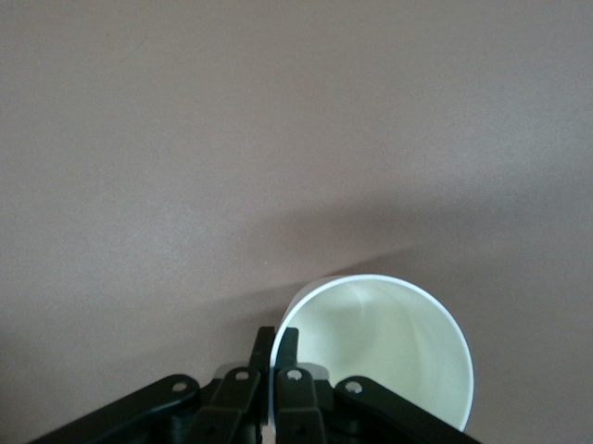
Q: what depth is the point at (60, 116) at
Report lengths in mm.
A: 224 millimeters
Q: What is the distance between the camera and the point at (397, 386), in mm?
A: 179 millimeters
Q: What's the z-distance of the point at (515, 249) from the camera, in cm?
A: 23.2 centimeters
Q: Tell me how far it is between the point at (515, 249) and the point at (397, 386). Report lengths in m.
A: 0.124 meters
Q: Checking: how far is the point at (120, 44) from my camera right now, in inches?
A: 8.9 inches
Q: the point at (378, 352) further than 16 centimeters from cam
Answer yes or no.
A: yes
